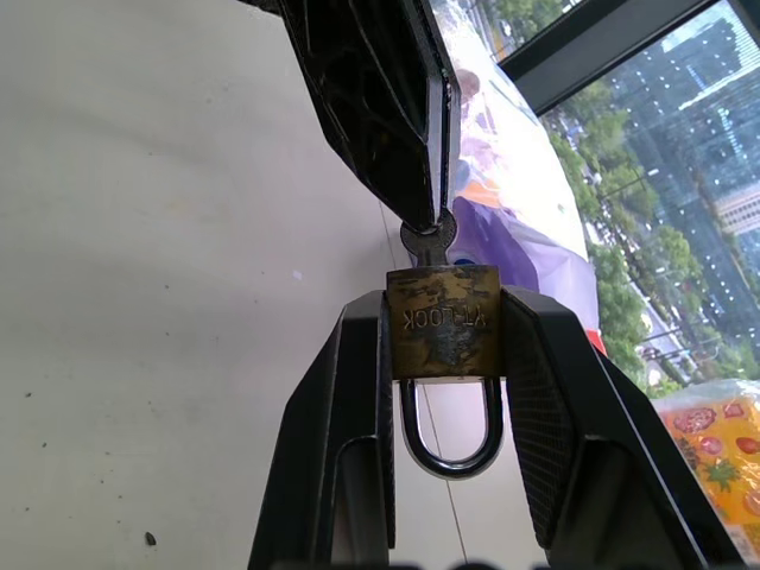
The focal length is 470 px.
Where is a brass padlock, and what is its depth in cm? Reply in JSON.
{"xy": [444, 308], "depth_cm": 9.4}
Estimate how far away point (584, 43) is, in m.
0.849
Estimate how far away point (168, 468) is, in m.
0.185
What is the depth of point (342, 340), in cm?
7.8
